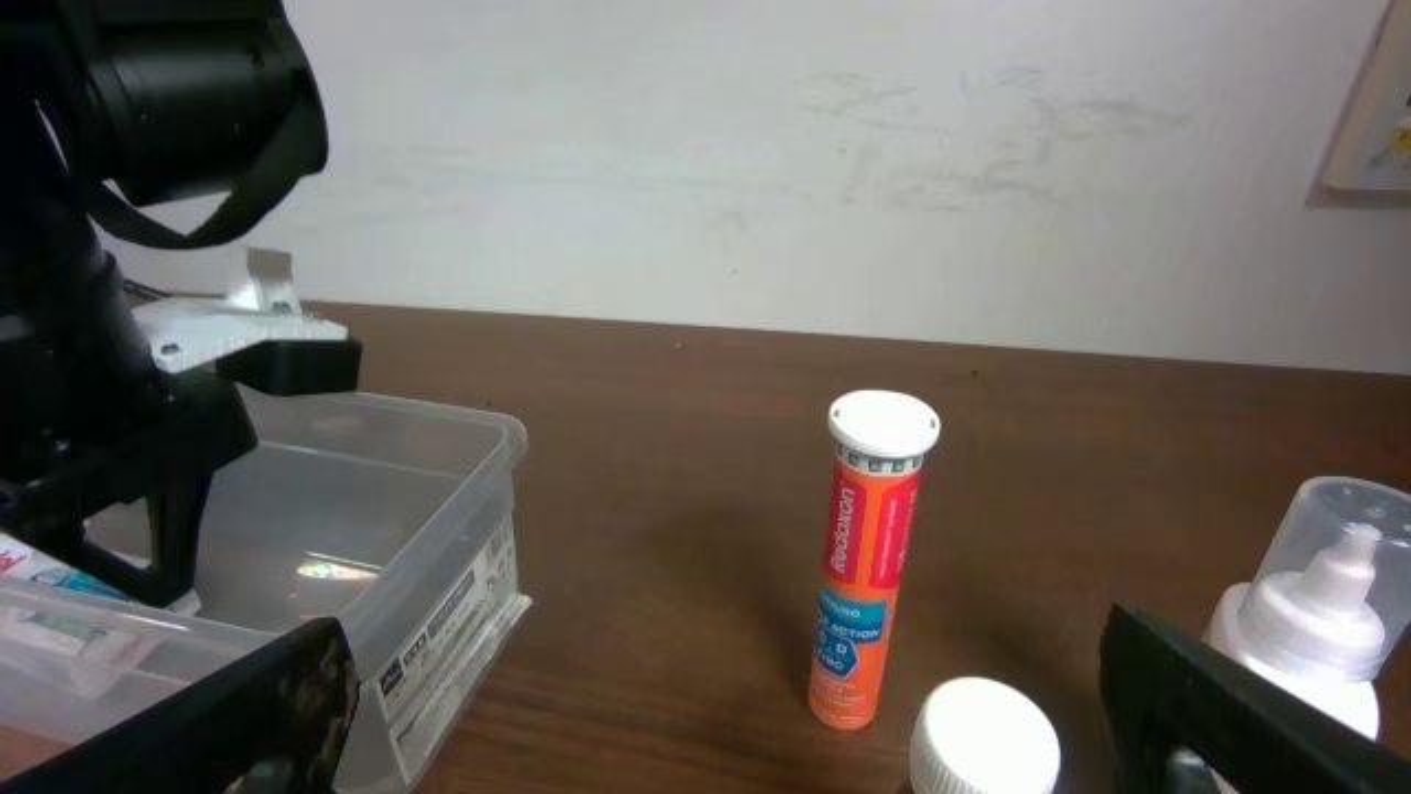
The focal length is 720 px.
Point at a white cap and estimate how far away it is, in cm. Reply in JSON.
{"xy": [986, 742], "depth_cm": 15.0}
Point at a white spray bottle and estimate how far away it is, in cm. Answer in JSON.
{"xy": [1323, 601], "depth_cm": 18.1}
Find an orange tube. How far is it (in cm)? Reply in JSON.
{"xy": [871, 561], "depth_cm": 23.7}
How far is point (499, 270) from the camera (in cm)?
63.2
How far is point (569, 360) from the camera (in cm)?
56.9
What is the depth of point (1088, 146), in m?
0.507
